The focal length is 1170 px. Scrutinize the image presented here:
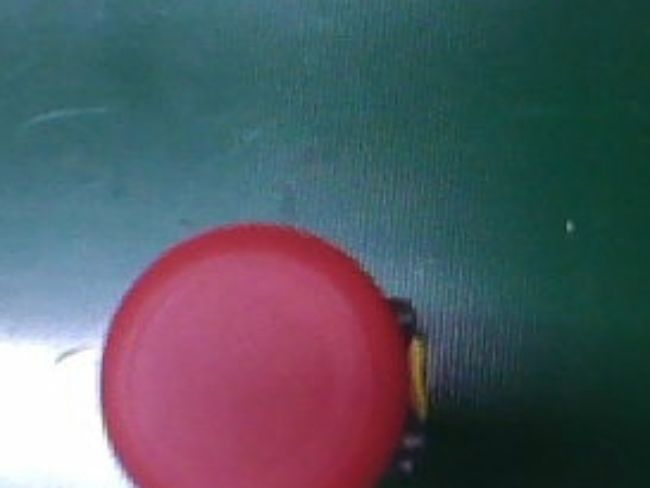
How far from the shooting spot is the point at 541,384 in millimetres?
210

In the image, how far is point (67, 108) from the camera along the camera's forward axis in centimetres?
22.5

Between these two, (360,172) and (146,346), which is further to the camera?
(360,172)

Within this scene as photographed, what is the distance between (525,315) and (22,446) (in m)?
0.095

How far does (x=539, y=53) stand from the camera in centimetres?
22.0

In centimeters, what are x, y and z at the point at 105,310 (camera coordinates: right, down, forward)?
(-4.1, 1.2, 21.7)

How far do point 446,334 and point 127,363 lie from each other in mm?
113

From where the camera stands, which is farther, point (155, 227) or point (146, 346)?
point (155, 227)

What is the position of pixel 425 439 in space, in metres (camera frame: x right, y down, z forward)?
(0.018, 0.035, 0.209)

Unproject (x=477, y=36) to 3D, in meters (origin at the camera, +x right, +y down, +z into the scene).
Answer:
(0.028, -0.038, 0.222)

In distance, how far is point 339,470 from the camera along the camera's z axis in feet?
0.342

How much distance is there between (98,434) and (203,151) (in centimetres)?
5.7

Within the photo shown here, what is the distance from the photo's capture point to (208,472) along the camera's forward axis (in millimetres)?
105

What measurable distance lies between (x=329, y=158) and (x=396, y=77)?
0.064ft

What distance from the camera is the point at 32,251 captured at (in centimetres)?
22.0

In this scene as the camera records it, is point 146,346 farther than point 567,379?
No

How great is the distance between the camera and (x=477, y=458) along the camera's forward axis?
20.9 cm

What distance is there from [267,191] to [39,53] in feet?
0.173

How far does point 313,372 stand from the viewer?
0.105 meters

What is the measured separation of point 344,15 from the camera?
224mm
